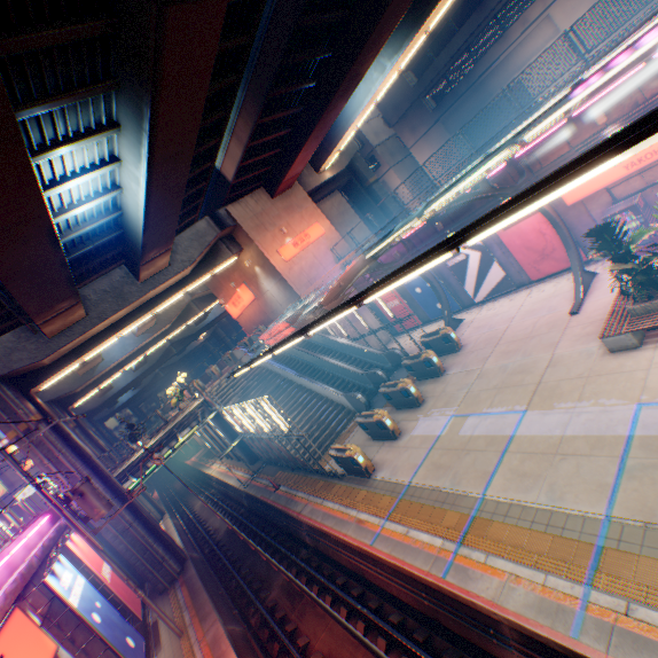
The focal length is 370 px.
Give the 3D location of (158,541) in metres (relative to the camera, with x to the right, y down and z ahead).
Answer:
(-9.12, 11.33, 19.39)

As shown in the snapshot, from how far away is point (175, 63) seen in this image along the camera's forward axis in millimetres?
9229

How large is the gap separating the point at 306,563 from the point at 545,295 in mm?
15710

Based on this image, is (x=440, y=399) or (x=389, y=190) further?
(x=389, y=190)

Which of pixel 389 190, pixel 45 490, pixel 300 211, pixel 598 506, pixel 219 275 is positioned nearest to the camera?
pixel 598 506

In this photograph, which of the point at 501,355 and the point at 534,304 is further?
the point at 534,304

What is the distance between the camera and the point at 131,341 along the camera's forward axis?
108 ft

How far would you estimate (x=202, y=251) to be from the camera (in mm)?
23641

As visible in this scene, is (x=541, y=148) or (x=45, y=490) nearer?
(x=45, y=490)

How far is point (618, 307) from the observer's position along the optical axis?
468 inches

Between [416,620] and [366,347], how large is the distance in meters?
15.4

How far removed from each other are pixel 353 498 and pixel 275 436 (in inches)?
250

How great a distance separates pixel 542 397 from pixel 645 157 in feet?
31.1

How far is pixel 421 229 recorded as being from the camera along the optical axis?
21.2 m

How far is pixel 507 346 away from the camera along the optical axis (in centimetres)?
1577

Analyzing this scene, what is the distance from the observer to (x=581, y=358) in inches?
472

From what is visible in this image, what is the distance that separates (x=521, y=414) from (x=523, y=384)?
5.10ft

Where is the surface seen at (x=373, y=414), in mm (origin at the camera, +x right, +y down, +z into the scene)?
(1871, 3665, 15941)

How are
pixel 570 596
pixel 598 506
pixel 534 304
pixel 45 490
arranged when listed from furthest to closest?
pixel 534 304 > pixel 45 490 > pixel 598 506 > pixel 570 596

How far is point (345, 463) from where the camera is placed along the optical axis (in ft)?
50.5

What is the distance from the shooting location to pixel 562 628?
6.58 metres

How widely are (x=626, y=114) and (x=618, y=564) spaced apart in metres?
14.3

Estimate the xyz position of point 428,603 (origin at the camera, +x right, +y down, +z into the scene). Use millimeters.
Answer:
(2514, 7007, 9576)
